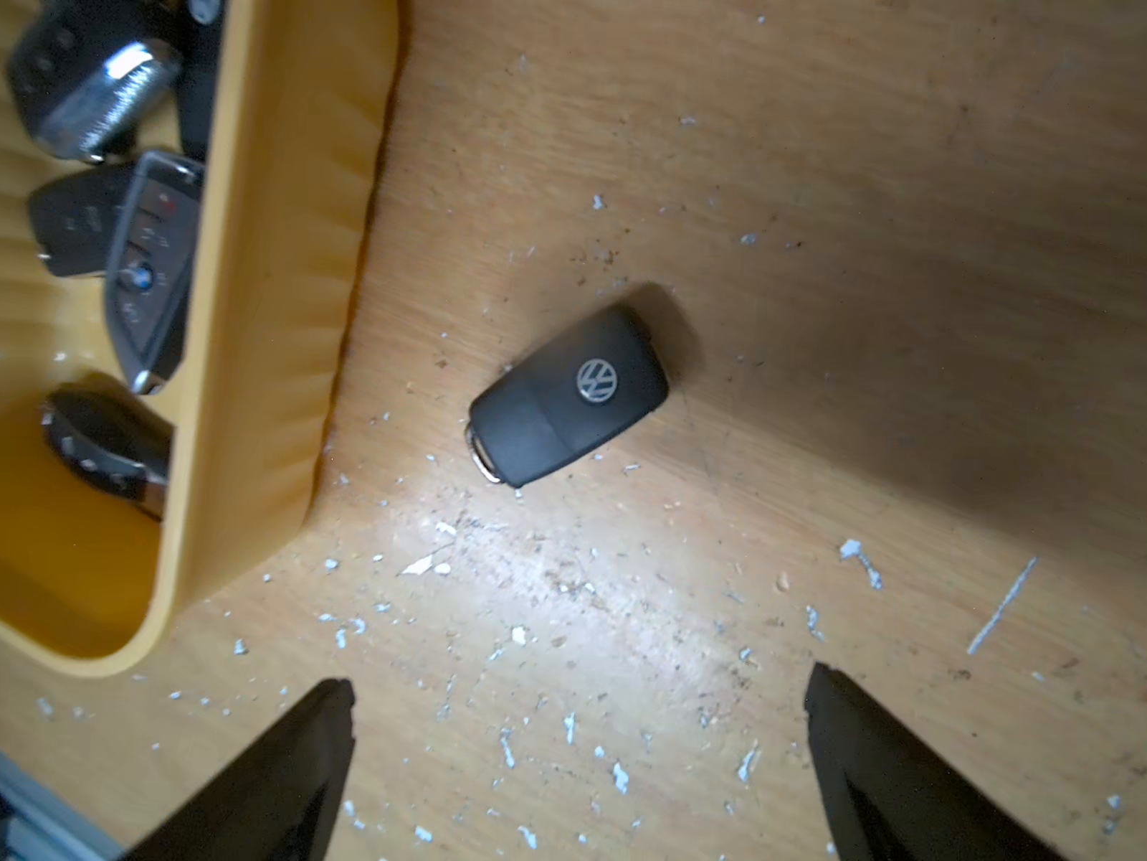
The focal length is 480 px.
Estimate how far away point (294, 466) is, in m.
0.17
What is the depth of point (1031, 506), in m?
0.13
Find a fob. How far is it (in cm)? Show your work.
Pixel: (577, 392)
Opposite edges: (533, 353), (594, 449)
Size in pixels = sqrt((594 - 533)^2 + (449 - 353)^2) = 114 px
True size ≈ 3.3 cm
Distance from the camera = focal length * true size / size in pixels = 480 * 3.3 / 114 = 13.9 cm
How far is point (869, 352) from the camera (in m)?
0.14
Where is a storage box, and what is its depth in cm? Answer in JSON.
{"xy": [51, 563], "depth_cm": 17.6}
